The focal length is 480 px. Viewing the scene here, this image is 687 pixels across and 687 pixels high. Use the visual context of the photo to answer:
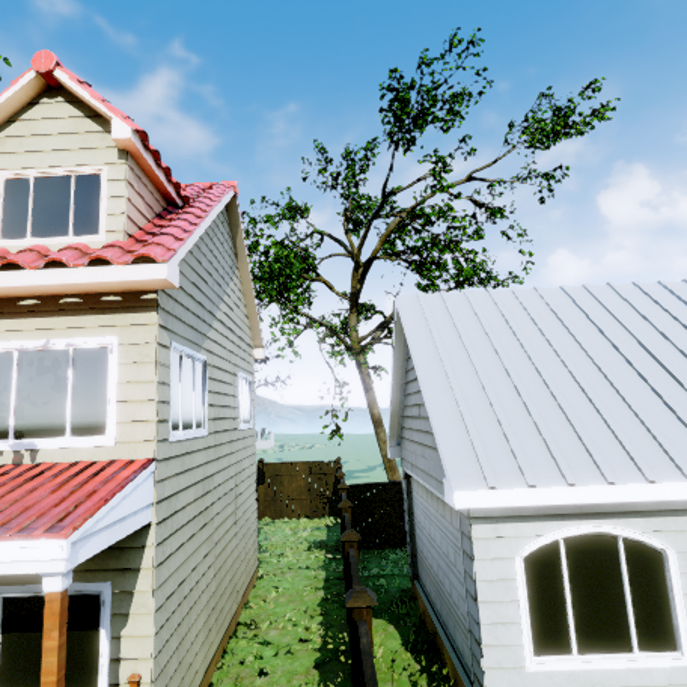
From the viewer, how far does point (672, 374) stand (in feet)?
24.9

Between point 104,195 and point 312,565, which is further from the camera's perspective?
point 312,565

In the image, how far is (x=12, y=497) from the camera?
478 centimetres

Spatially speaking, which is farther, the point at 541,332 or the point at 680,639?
the point at 541,332

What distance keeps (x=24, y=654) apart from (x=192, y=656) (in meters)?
2.32

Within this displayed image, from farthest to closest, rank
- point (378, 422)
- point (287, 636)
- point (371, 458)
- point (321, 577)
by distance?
point (371, 458), point (378, 422), point (321, 577), point (287, 636)

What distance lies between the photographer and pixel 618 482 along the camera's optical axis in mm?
6008

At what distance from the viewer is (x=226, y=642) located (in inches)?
371

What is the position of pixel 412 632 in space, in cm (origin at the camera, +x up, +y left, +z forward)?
(-564, -131, 967)

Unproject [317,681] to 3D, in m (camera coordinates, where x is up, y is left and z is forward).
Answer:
(-5.53, 0.45, 8.02)

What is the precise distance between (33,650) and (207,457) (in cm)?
347

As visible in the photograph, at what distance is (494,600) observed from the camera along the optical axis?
20.4ft

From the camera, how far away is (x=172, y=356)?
692 centimetres

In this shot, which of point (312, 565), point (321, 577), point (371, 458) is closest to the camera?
point (321, 577)

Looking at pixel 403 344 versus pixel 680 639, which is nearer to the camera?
pixel 680 639

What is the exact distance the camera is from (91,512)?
4.31 meters

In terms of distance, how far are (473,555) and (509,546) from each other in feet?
1.56

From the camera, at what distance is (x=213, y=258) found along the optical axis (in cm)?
948

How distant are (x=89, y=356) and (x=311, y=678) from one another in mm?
6430

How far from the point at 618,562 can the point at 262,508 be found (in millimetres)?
16622

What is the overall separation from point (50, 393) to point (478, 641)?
627 cm

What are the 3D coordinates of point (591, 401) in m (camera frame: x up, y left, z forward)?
(-0.82, -3.53, 7.14)

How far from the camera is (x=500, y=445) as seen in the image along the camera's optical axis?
652cm
